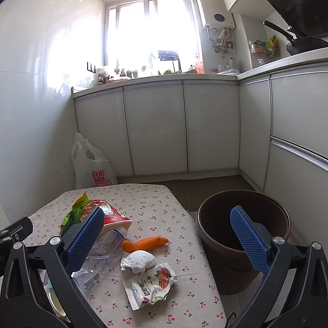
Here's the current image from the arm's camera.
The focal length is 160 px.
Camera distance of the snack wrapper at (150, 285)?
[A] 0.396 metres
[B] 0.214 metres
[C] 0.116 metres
B
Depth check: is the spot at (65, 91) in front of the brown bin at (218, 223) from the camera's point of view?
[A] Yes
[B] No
B
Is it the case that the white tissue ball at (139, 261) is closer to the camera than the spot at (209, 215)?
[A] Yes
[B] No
A
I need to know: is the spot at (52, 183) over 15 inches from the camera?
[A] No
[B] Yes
B
